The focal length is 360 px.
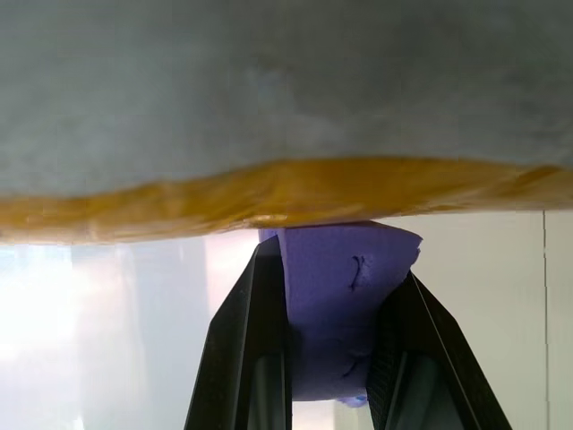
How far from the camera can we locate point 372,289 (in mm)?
68

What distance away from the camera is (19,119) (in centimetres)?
5.8

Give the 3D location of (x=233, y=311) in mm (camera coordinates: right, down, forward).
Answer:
(-10, 18, 65)

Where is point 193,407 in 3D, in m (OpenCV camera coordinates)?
(-0.015, 0.031, 0.057)

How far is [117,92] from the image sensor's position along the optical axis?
5.7cm

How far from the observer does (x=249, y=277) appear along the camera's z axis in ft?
0.231

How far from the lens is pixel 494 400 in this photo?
0.059 meters

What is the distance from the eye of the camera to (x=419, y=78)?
6.0 centimetres

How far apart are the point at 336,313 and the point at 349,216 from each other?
2.0 centimetres

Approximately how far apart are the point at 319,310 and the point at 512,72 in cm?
5.5

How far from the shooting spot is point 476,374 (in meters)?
0.061

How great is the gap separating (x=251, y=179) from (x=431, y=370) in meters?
0.046

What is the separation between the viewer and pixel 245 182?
62mm

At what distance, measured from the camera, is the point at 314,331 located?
0.233 feet

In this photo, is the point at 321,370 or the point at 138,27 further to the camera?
the point at 321,370

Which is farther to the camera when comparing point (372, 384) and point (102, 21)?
point (372, 384)

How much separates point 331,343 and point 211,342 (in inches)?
1.00

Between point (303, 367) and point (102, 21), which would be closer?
point (102, 21)

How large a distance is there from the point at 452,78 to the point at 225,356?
6.2 cm

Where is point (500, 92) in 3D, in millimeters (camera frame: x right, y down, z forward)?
(38, -22, 62)

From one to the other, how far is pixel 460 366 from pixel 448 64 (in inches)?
2.05
